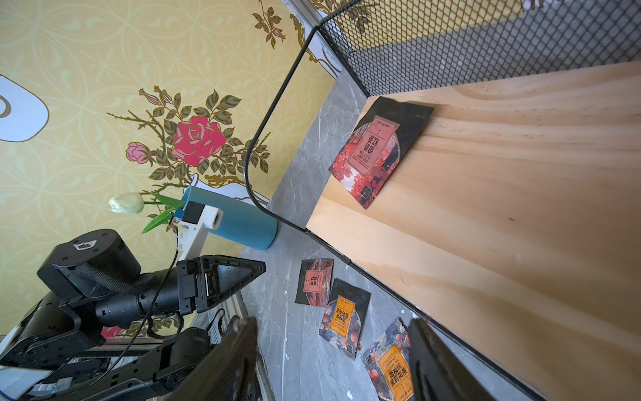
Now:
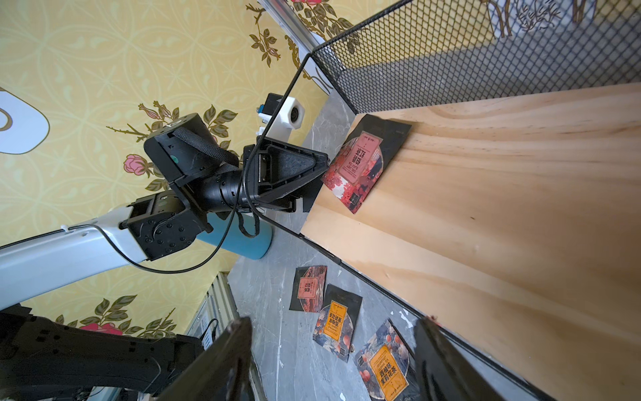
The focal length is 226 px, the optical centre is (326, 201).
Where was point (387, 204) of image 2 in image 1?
[405, 199]
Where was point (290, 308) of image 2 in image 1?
[296, 301]
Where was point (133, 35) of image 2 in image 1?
[130, 14]
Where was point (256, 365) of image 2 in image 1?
[262, 357]
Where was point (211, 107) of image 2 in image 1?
[214, 93]
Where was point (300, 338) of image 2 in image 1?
[306, 332]
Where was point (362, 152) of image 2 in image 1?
[375, 140]
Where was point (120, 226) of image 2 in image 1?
moved
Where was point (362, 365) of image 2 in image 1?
[370, 364]
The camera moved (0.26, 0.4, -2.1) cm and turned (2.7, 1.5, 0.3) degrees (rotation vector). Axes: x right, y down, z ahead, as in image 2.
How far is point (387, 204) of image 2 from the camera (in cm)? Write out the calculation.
Match in image 1: (405, 199)
Lens distortion: small
With the camera's turn undone = (405, 199) rotated by (-2.7, -1.5, -0.3) degrees = (398, 209)
Parallax in x = 398 - 387 = 11 px
Pixels from centre = 398 - 326 = 72 px
Depth = (focal length · move right - pixels from centre · move ahead) / parallax = (226 · 0.26 - 72 · (-2.1)) / 11 = (58.76 - (-151.2)) / 11 = 209.96 / 11 = 19.1 cm
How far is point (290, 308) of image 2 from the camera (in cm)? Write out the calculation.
Match in image 1: (296, 301)
Lens distortion: small, but non-square pixels can throw off triangulation
Estimated depth ≈ 45.1 cm
